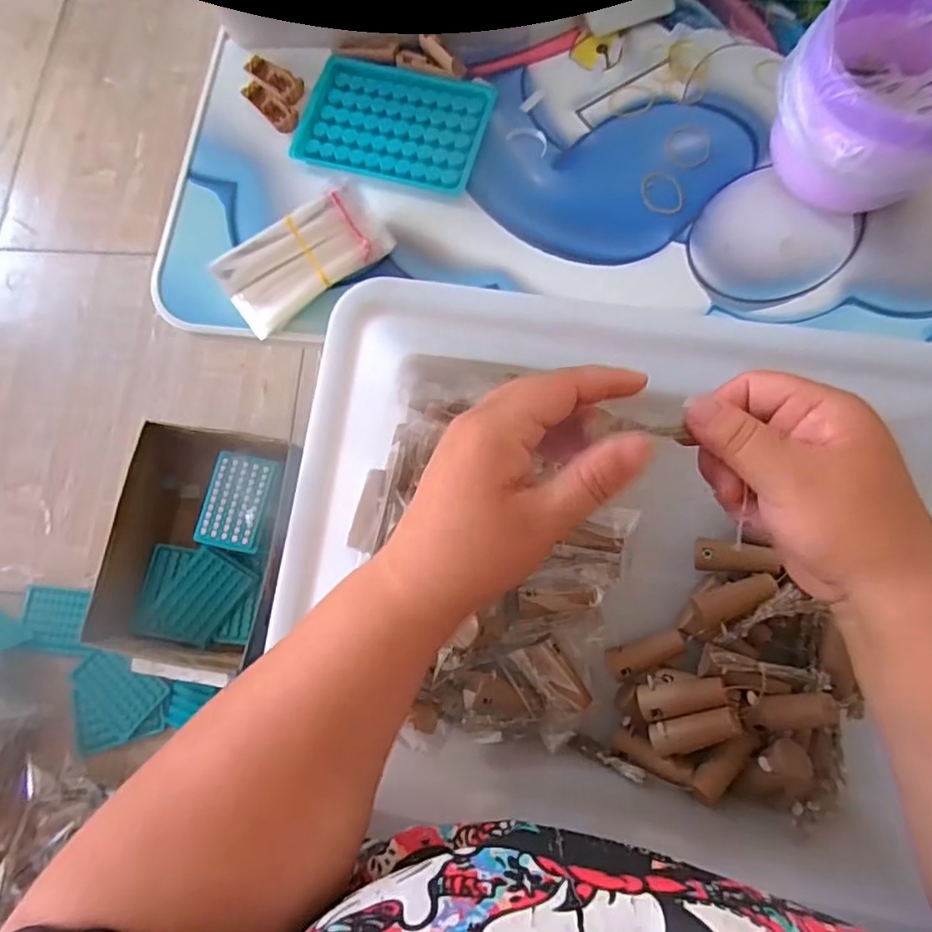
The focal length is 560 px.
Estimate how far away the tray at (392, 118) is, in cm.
41.2
